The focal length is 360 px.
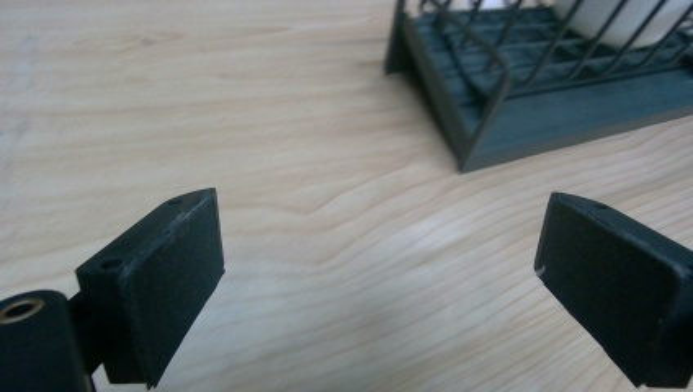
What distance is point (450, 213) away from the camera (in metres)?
0.167

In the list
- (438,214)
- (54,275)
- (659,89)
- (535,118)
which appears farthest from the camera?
(659,89)

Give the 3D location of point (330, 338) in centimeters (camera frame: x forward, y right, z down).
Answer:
(12.6, -0.5, 5.1)

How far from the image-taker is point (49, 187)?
14.8cm

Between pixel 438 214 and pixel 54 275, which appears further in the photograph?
pixel 438 214

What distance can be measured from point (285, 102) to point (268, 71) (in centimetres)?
3.2

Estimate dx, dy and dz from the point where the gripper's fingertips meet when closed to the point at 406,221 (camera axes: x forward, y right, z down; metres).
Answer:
(0.049, 0.017, 0.005)

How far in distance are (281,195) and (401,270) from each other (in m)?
0.062

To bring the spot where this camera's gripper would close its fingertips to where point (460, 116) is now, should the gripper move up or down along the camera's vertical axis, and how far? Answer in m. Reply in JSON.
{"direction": "up", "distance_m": 0.047}

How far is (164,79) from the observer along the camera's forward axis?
0.658 feet

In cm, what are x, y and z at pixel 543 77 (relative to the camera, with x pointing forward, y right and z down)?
(21.4, 12.1, -7.2)

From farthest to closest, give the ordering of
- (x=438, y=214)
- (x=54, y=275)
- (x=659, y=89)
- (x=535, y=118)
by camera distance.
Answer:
(x=659, y=89) > (x=535, y=118) > (x=438, y=214) > (x=54, y=275)

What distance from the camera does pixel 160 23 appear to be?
0.779ft

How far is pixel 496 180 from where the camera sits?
182 millimetres

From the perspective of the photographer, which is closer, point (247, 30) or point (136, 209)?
point (136, 209)

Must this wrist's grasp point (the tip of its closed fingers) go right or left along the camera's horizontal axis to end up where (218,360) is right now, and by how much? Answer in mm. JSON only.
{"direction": "left", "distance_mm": 53}

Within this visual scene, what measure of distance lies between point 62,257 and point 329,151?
4.67 inches

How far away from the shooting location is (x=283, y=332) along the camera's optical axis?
0.125 metres

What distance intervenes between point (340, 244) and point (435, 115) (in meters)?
0.107

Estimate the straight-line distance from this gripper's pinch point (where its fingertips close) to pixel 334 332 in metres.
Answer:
0.048

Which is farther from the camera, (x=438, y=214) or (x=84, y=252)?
(x=438, y=214)

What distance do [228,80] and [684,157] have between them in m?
0.277

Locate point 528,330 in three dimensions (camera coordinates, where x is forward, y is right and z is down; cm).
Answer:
(13.7, 7.2, 5.3)

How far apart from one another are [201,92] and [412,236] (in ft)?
0.458

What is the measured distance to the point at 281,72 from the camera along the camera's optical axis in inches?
8.60

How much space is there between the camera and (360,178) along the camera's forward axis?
17.3 cm

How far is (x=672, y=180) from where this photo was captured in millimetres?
199
